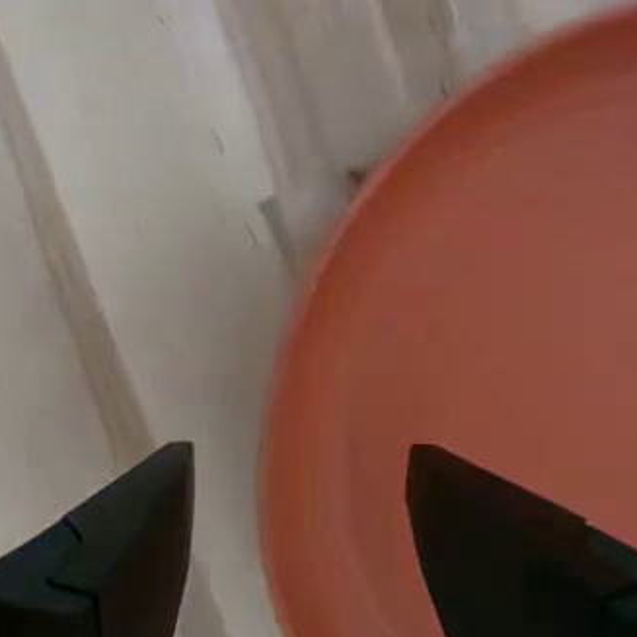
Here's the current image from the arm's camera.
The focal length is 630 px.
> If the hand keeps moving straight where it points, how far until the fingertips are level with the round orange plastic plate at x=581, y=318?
40 millimetres
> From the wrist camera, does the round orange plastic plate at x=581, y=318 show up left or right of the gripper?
right
